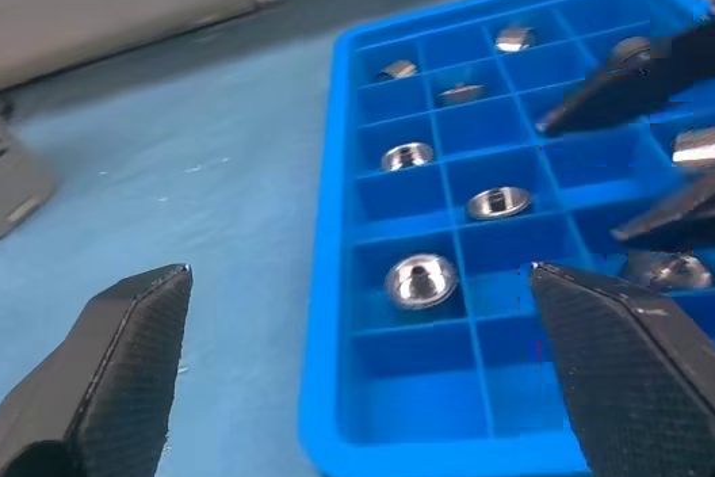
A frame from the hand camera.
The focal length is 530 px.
The faceted silver roller @ (421, 279) is approximately 0.032 m in width.
The scene depth at the faceted silver roller @ (421, 279) is 0.248 m.
